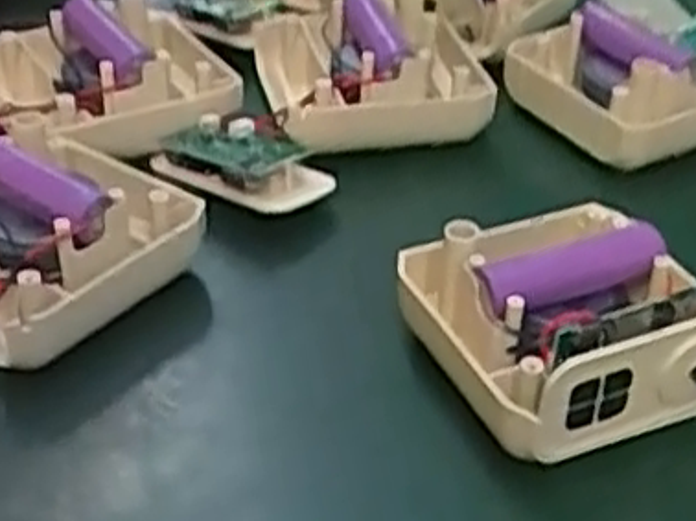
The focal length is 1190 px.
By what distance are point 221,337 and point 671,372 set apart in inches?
6.37

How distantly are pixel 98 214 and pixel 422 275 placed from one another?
11.5cm

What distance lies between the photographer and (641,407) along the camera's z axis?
1.200 ft

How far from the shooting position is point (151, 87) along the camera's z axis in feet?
1.746

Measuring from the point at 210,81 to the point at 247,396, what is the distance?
0.206m

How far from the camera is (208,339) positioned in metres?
0.430

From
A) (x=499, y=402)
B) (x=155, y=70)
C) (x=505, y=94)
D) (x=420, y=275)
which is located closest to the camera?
(x=499, y=402)

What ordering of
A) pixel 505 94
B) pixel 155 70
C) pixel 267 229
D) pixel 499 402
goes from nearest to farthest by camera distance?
pixel 499 402
pixel 267 229
pixel 155 70
pixel 505 94

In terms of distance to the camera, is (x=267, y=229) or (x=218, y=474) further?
(x=267, y=229)

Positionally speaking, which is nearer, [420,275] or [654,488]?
[654,488]

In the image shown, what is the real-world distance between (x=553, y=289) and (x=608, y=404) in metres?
0.048

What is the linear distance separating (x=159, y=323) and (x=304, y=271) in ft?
0.209

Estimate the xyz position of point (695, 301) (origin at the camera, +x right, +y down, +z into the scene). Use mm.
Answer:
(106, 12, 361)

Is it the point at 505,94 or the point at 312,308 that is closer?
the point at 312,308

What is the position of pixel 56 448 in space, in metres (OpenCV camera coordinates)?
(-0.091, 0.059, 0.373)

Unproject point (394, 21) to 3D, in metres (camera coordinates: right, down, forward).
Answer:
(0.024, -0.119, 0.596)

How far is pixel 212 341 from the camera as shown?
1.411 feet

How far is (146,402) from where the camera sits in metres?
0.391

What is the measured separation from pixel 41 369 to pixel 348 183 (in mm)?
162

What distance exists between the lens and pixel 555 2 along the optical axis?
0.640m

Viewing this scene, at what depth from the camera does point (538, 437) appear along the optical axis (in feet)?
1.171

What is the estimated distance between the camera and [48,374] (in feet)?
1.317

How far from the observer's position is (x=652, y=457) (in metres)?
0.373
